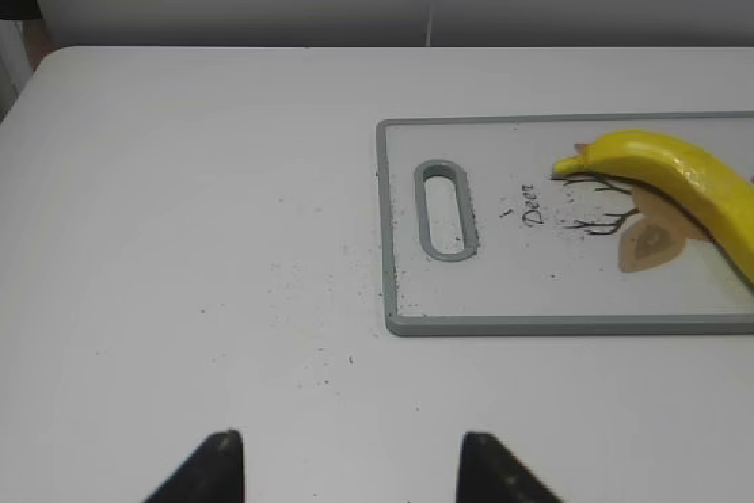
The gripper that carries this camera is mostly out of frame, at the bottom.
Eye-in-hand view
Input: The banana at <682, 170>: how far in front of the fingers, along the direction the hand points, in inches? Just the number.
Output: 14.8
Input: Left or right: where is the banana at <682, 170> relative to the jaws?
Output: right
